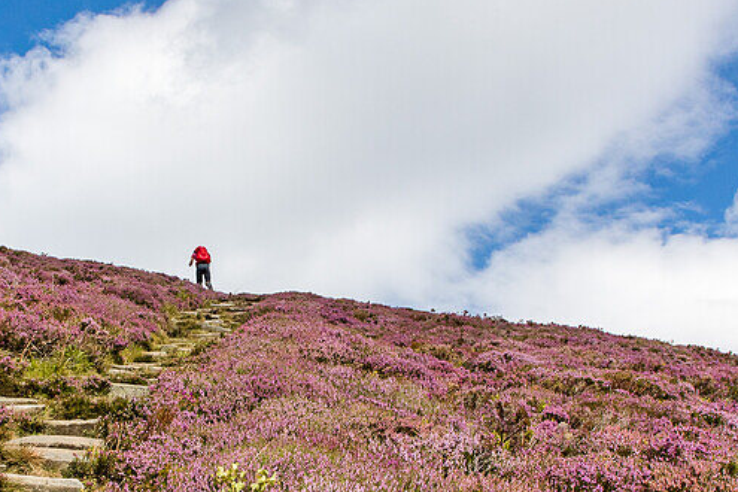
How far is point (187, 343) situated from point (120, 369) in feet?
12.2

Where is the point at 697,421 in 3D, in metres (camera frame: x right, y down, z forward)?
(4.40, 2.55, 10.83)

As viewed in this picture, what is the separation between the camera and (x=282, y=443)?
6868 millimetres

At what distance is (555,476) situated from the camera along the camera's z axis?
738 centimetres

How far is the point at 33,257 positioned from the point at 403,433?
18724mm

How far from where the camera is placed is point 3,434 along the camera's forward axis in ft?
23.2

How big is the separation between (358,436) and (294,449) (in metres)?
1.15

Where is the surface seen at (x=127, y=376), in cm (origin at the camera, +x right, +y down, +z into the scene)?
(-387, 210, 1060)

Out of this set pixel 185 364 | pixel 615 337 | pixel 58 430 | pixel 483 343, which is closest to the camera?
pixel 58 430

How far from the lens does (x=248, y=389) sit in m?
9.27

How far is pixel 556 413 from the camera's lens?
33.4 feet

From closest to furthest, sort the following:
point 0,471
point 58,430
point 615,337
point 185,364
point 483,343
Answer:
point 0,471, point 58,430, point 185,364, point 483,343, point 615,337

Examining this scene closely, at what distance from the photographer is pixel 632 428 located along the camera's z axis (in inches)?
390

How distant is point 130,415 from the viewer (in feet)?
26.6

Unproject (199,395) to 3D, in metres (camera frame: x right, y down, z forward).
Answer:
(-2.24, 1.99, 8.88)

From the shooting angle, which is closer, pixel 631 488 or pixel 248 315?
pixel 631 488

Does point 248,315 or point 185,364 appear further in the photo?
point 248,315

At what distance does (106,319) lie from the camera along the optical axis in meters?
14.0

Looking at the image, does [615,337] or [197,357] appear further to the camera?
[615,337]

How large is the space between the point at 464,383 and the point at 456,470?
222 inches

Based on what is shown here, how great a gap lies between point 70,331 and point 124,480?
20.2ft

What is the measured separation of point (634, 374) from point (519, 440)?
6.24 m

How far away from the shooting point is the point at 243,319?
65.4 ft
